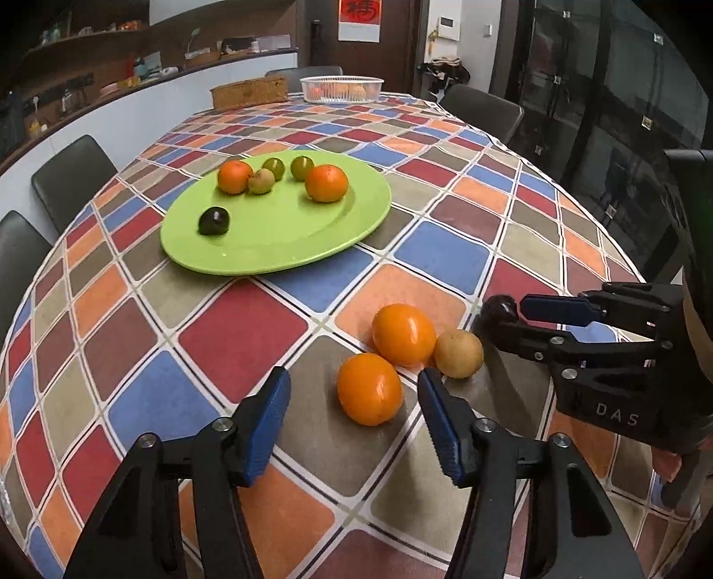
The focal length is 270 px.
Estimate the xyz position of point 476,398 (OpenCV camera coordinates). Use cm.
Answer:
(7.0, 5.5, 13.9)

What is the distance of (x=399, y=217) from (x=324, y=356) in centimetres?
15.5

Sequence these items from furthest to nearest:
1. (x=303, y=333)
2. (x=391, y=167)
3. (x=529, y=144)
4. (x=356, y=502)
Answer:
(x=529, y=144) → (x=391, y=167) → (x=303, y=333) → (x=356, y=502)

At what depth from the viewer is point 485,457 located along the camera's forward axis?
0.205ft

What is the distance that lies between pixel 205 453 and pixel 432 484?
0.105m

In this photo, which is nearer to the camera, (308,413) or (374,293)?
(308,413)

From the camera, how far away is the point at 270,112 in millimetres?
583

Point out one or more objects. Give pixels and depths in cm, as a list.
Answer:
- orange [369,389]: 11.6 cm

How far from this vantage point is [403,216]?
24.7 centimetres

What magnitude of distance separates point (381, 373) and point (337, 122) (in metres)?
0.544

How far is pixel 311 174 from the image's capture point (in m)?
0.229

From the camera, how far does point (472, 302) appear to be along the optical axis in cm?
18.4

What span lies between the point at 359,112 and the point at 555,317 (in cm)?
64.1

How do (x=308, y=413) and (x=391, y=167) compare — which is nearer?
(x=308, y=413)

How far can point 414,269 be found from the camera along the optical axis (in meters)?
0.202

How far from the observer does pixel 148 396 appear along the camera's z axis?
5.03 inches

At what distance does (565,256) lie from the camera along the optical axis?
232 mm

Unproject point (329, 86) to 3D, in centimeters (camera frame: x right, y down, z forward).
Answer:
(-6.9, -61.0, 59.6)
